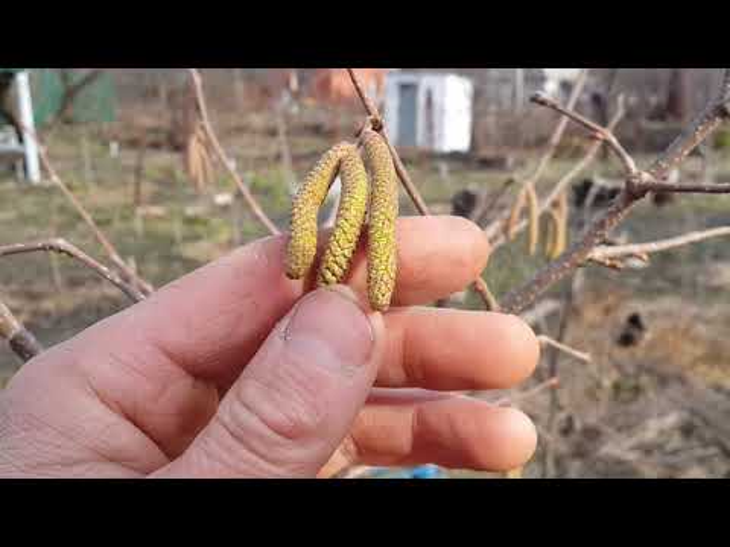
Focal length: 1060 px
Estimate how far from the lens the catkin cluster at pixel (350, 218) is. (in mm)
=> Approximately 228 mm
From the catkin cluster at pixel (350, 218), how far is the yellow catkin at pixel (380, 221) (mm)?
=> Approximately 7 mm
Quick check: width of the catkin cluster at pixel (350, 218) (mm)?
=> Approximately 22 mm
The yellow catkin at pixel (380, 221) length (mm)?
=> Approximately 38 mm
